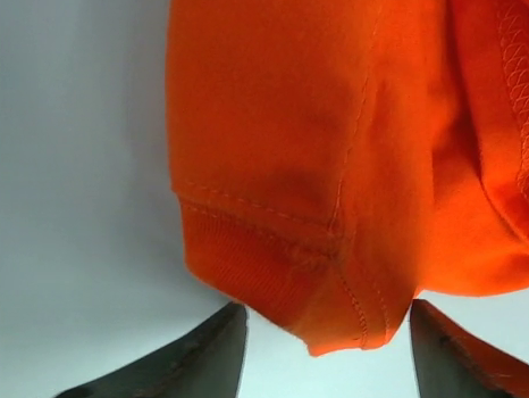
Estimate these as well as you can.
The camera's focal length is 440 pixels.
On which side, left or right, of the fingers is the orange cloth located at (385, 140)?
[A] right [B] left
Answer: A
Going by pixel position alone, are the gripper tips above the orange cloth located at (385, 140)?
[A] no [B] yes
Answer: A
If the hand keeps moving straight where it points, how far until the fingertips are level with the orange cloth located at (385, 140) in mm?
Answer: 14 mm
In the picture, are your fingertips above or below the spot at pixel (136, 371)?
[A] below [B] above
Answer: B
